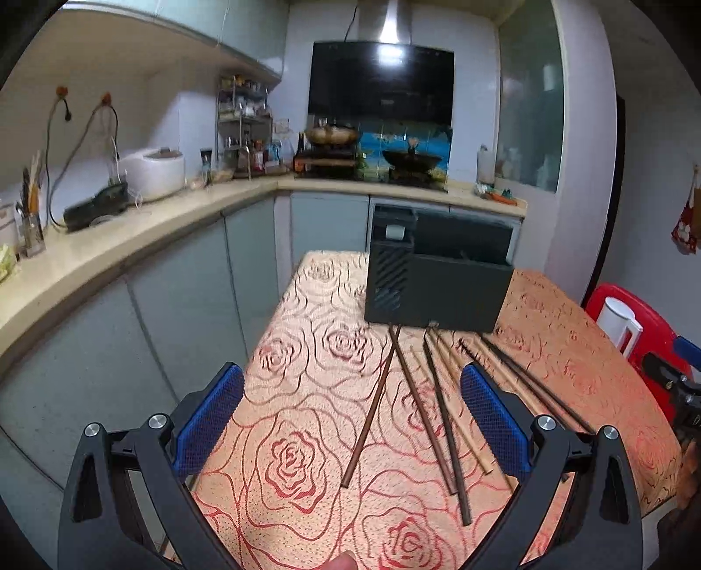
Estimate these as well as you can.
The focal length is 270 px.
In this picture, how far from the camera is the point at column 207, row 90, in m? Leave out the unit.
0.924
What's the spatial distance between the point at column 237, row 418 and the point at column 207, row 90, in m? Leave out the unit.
1.447
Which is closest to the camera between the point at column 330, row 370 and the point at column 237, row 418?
point at column 237, row 418
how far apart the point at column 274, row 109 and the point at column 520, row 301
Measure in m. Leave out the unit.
1.759
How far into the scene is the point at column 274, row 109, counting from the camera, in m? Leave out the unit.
1.433
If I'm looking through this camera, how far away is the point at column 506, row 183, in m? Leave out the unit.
1.258
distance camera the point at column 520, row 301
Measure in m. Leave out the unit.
0.482
